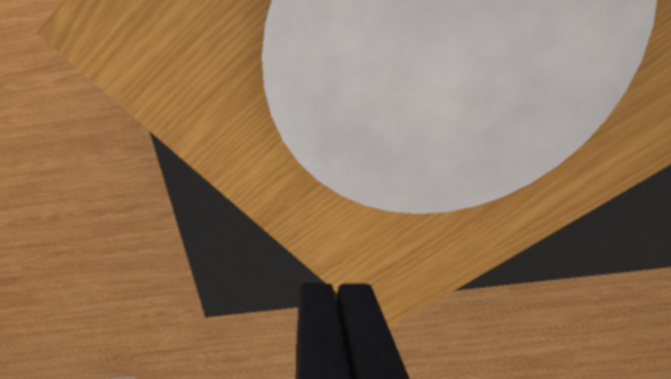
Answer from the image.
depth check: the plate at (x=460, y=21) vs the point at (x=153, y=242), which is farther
The point at (x=153, y=242) lies farther out.
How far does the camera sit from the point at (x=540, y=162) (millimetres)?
The camera is 362 mm from the point at (x=540, y=162).
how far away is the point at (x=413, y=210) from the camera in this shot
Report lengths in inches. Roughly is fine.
14 in, roughly.
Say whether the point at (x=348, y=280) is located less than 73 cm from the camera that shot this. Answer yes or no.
yes
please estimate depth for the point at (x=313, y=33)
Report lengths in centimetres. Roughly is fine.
About 28 cm from the camera.
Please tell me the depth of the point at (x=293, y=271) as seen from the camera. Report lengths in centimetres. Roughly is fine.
The camera is 41 cm from the point at (x=293, y=271).
